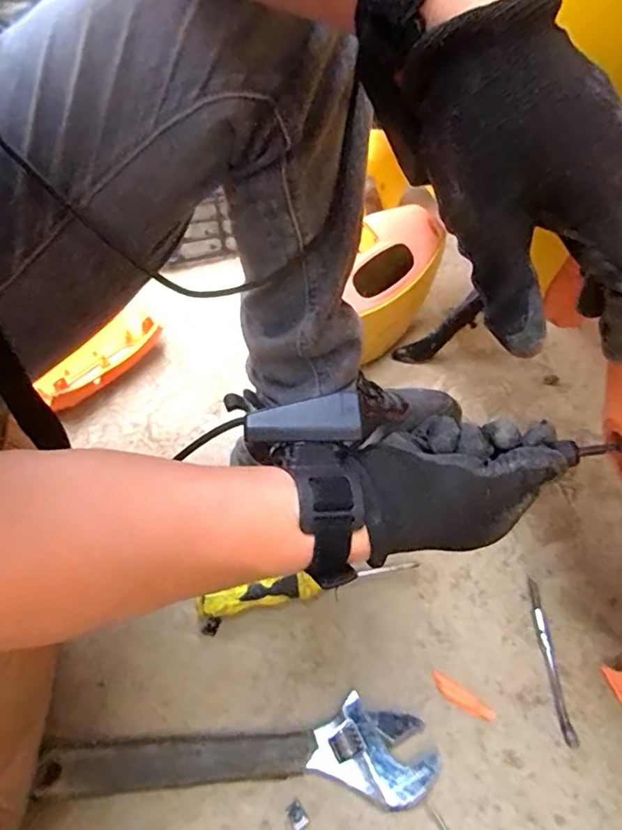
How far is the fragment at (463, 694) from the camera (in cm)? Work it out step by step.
Edges: (432, 676), (492, 720)
True size across the line of sight ≈ 5.8 cm
Apparent size = sqrt((492 - 432)^2 + (720 - 676)^2) = 74 px
Focal length ≈ 540 px
Distance = focal length * true size / apparent size = 540 * 5.8 / 74 = 42.3 cm
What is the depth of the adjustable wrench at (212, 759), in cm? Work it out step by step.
Edges: (42, 754), (438, 769)
True size across the line of sight ≈ 29.5 cm
Apparent size = sqrt((438 - 42)^2 + (769 - 754)^2) = 396 px
Distance = focal length * true size / apparent size = 540 * 29.5 / 396 = 40.2 cm
